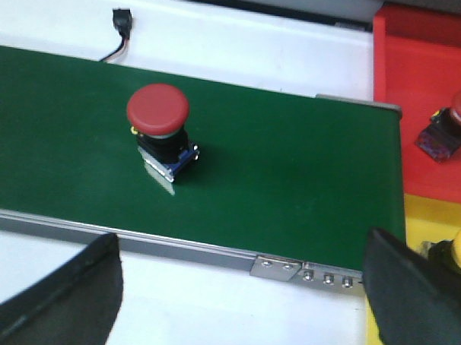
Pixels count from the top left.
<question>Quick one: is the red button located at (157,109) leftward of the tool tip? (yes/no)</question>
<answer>Yes</answer>
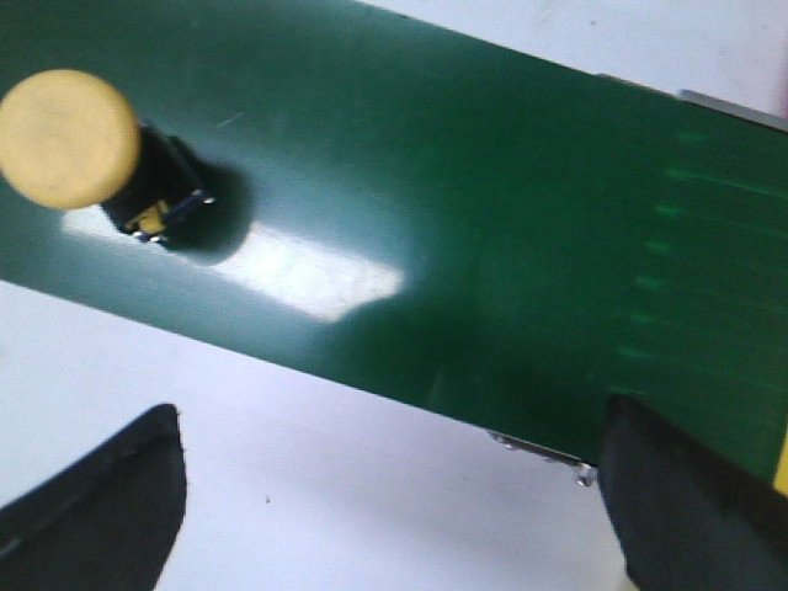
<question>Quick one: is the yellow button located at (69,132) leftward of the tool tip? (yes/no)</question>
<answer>Yes</answer>
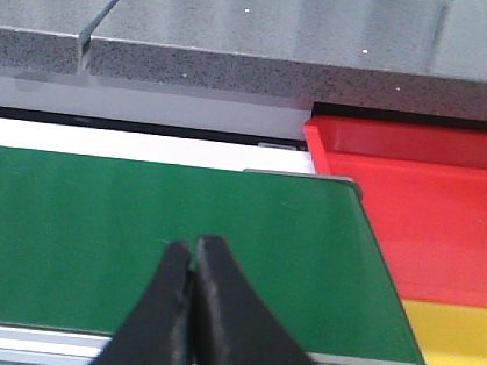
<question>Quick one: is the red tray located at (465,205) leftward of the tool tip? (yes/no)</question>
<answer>No</answer>
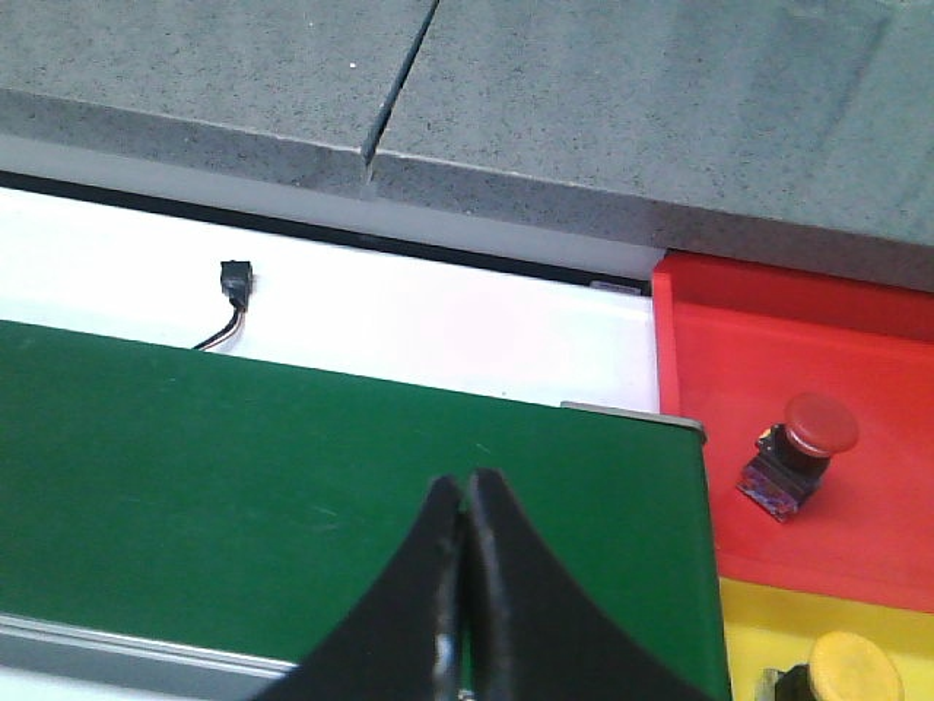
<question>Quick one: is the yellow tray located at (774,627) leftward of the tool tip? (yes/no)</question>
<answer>No</answer>
